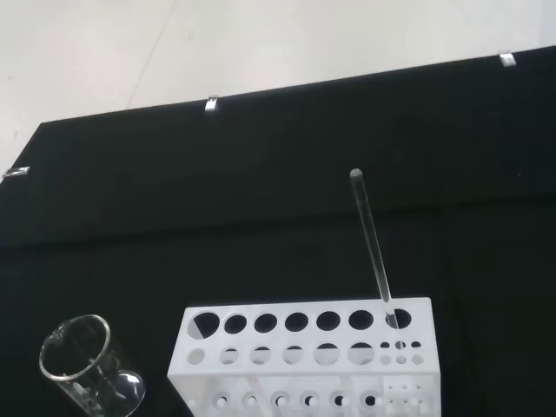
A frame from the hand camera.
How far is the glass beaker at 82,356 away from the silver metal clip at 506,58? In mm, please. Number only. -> 758
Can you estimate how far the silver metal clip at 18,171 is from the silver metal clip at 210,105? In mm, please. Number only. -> 347
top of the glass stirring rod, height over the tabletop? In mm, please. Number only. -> 243
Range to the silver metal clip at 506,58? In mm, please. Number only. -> 861
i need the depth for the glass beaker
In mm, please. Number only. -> 525
